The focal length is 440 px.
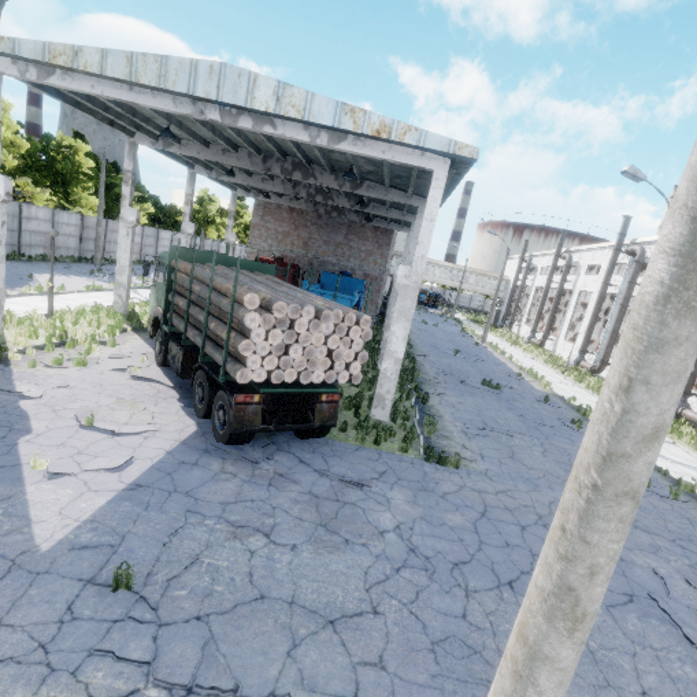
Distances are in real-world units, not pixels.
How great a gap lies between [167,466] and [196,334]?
3.57 meters

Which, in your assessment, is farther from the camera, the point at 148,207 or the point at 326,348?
the point at 148,207

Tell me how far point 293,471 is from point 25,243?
32.9m

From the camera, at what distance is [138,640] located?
487 cm

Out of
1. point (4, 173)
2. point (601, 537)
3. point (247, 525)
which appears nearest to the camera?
point (601, 537)

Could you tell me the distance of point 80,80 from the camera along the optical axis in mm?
13165

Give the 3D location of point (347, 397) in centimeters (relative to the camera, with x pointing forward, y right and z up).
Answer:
(1459, -1, -169)

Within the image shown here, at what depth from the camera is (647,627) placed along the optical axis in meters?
6.62

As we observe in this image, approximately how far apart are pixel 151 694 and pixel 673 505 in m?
13.5

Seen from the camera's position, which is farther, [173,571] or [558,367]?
[558,367]

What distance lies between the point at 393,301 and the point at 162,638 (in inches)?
661

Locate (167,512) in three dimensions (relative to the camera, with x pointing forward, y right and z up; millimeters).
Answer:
(7287, -2992, -2759)

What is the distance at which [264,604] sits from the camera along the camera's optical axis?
5.73 metres

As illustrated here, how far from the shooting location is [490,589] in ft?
22.5

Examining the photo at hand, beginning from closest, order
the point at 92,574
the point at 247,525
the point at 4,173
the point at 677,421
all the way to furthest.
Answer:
the point at 92,574, the point at 247,525, the point at 677,421, the point at 4,173

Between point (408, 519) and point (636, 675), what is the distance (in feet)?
13.6

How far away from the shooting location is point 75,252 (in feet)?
123

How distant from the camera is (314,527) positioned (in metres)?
7.63

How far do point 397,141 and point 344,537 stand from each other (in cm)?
1021

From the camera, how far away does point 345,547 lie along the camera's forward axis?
7253 millimetres

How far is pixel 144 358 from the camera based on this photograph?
48.1 ft

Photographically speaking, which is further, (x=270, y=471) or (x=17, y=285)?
(x=17, y=285)

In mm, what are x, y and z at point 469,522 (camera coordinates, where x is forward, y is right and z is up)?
(8792, 2522, -3636)
